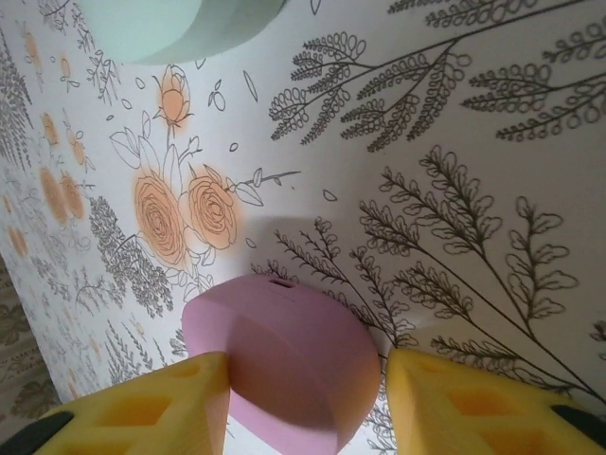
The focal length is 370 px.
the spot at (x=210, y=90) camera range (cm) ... 11
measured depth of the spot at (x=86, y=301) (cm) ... 28
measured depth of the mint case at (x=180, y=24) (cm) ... 7
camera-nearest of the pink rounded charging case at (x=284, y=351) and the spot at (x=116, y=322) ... pink rounded charging case at (x=284, y=351)
